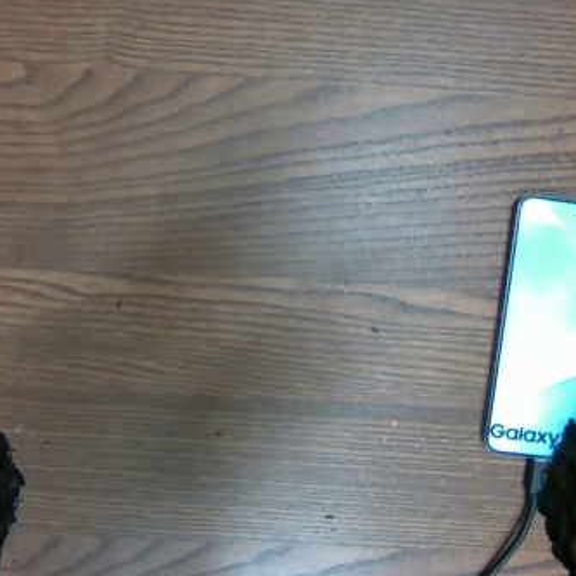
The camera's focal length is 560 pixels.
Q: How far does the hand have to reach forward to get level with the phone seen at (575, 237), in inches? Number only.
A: 9.5
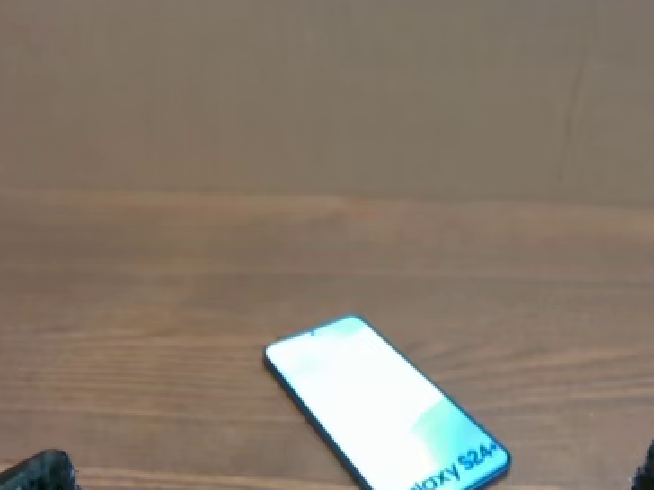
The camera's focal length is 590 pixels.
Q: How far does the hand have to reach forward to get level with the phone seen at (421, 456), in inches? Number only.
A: 6.5
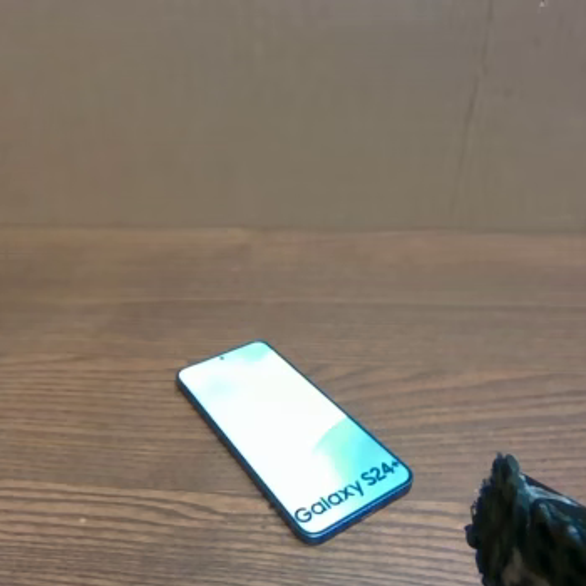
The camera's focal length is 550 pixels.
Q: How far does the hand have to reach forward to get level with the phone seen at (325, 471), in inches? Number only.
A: 6.4
